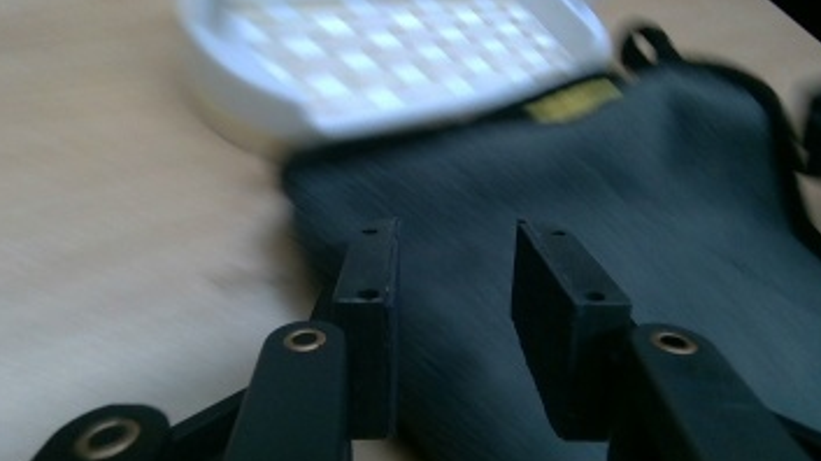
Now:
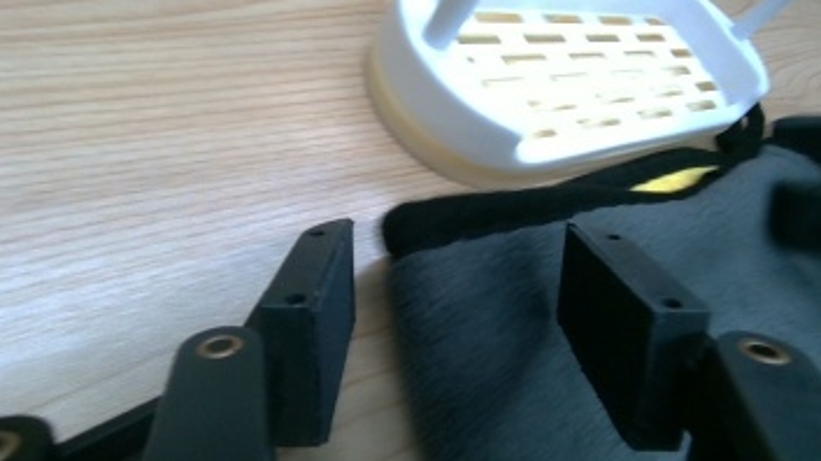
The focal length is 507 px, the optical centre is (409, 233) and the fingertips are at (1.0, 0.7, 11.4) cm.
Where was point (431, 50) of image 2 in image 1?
[212, 34]
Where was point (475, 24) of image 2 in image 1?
[284, 10]
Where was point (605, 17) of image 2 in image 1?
out of view
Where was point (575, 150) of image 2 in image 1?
[378, 110]
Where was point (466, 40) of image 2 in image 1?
[262, 24]
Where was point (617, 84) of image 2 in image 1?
[442, 52]
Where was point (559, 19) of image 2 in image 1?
[384, 0]
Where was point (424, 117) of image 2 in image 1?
[219, 98]
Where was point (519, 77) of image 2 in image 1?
[325, 53]
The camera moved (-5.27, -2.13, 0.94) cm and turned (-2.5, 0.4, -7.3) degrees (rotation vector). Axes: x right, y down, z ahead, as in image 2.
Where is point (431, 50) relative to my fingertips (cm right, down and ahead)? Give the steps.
Same point in image 1: (212, 34)
Lens distortion: small
Without the rotation = (212, 34) rotated by (2.5, -0.4, 7.3) degrees = (233, -17)
Shift in x = 233 - 431 = -198 px
Pixels from centre = 233 - 409 = -176 px
Depth = (focal length · move right - pixels from centre · move ahead) / shift = (507 · (-5.27) - (-176) · 0.94) / (-198) = (-2671.89 - (-165.44)) / (-198) = -2506.45 / (-198) = 12.7 cm
Right of the camera = (x - centre x) · depth / focal length = (431 - 409) · 12.7 / 507 = 0.6 cm
Down from the camera = (y - centre y) · depth / focal length = (50 - 233) · 12.7 / 507 = -4.6 cm
From the fingertips = (right, down, depth) - fingertips = (0.6, -4.6, 12.7) - (1.0, 0.7, 11.4) = (-0.4, -5.3, 1.3) cm
Is that point where the fingertips would close? no
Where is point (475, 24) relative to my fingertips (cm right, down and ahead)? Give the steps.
Same point in image 1: (284, 10)
Lens distortion: small
Without the rotation = (284, 10) rotated by (2.5, -0.4, 7.3) degrees = (309, -32)
Shift in x = 309 - 475 = -166 px
Pixels from centre = 309 - 409 = -100 px
Depth = (focal length · move right - pixels from centre · move ahead) / shift = (507 · (-5.27) - (-100) · 0.94) / (-166) = (-2671.89 - (-94)) / (-166) = -2577.89 / (-166) = 15.5 cm
Right of the camera = (x - centre x) · depth / focal length = (475 - 409) · 15.5 / 507 = 2.0 cm
Down from the camera = (y - centre y) · depth / focal length = (24 - 233) · 15.5 / 507 = -6.4 cm
From the fingertips = (right, down, depth) - fingertips = (2.0, -6.4, 15.5) - (1.0, 0.7, 11.4) = (1.0, -7.1, 4.1) cm
Is that point where the fingertips would close? no
